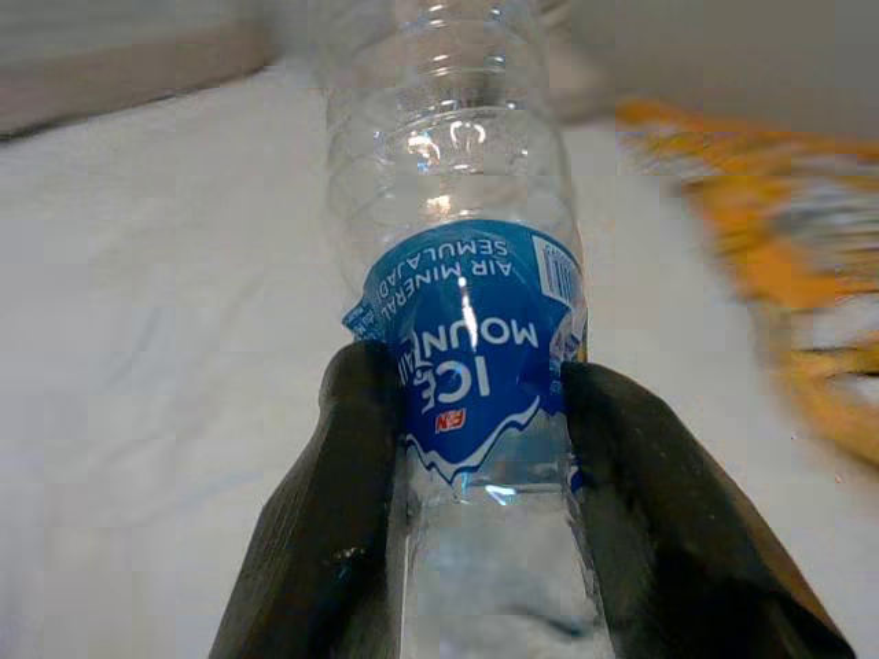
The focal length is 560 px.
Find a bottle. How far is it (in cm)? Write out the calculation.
Position in the image: (449, 199)
Endpoints: (358, 336), (585, 319)
Apparent size = sqrt((585 - 358)**2 + (336 - 319)**2) = 228 px
Real size ~ 4.3 cm
Depth = focal length * real size / apparent size = 560 * 4.3 / 228 = 10.6 cm
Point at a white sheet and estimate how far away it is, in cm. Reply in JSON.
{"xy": [172, 332], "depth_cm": 40.1}
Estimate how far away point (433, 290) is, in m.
0.093
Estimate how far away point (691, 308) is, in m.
0.553
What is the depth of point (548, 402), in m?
0.089
